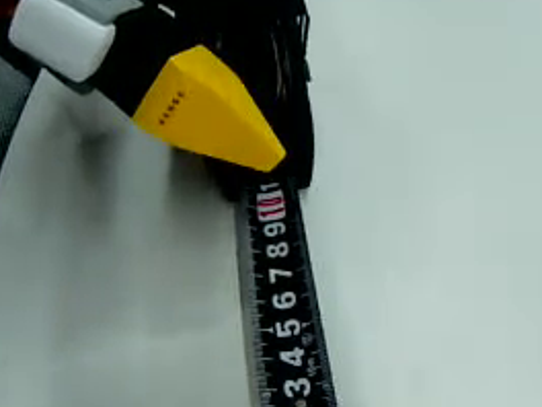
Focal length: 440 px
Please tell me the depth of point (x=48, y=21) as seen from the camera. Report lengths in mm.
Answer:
about 110 mm
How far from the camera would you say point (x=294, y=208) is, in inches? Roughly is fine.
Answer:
about 7 in
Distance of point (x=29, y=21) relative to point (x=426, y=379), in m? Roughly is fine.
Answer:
about 0.18 m
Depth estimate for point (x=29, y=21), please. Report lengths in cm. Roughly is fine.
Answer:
about 11 cm
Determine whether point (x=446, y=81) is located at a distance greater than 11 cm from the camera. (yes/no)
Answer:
yes
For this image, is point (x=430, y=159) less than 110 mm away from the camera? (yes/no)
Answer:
no
